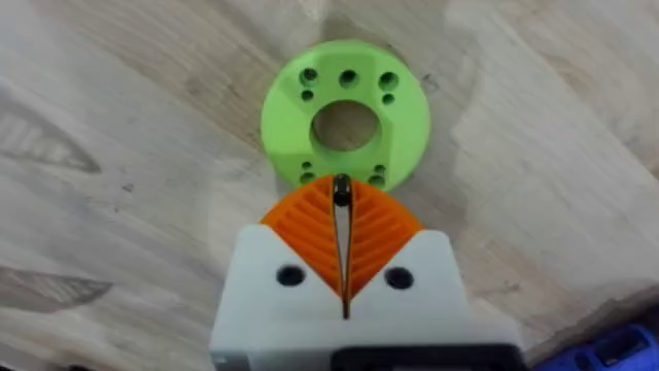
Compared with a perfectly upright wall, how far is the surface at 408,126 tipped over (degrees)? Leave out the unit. 29
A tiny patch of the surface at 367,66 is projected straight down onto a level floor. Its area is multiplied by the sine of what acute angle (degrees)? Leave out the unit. 84
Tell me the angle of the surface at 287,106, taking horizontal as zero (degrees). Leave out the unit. 35
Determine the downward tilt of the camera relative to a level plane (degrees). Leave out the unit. 58
